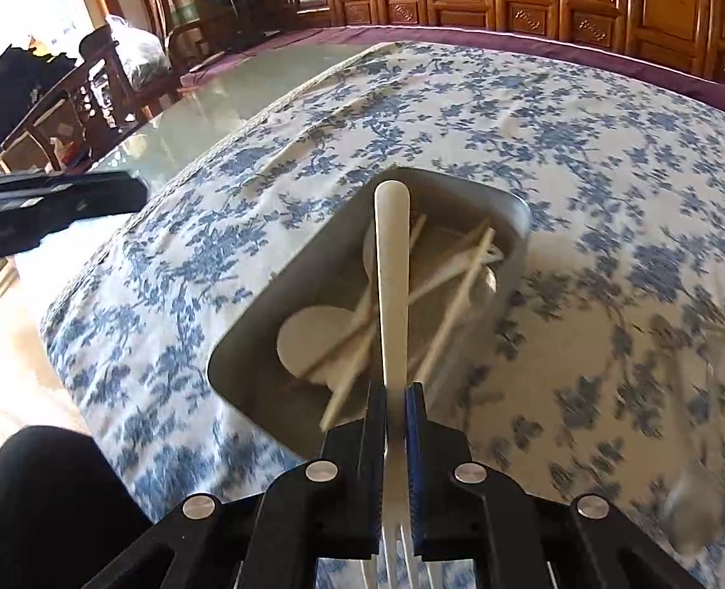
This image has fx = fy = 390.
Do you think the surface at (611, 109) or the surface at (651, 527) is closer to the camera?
surface at (651, 527)
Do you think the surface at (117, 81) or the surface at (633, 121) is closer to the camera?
surface at (633, 121)
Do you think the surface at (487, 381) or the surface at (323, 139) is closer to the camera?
surface at (487, 381)
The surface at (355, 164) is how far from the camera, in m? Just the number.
0.402
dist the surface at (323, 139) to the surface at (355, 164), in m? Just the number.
0.087
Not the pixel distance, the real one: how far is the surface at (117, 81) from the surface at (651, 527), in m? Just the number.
1.755
